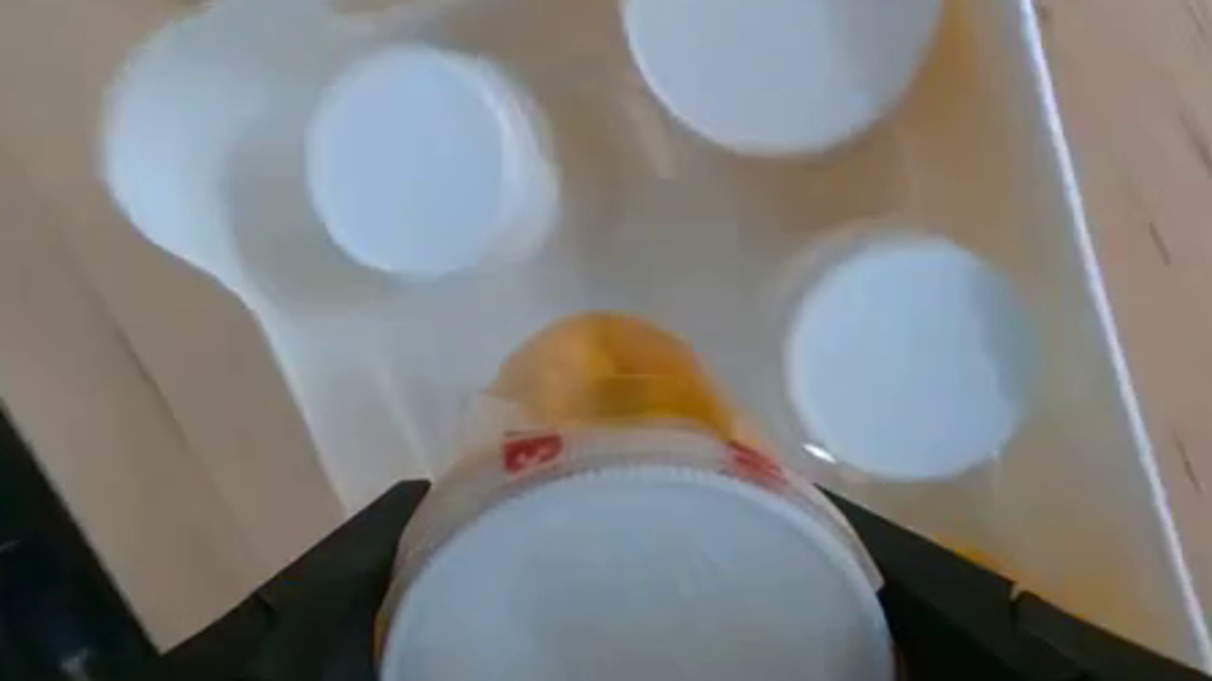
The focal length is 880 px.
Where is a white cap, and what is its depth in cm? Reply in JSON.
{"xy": [432, 174], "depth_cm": 14.3}
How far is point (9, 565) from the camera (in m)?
0.271
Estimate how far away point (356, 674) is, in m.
0.071
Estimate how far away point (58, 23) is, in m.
0.230
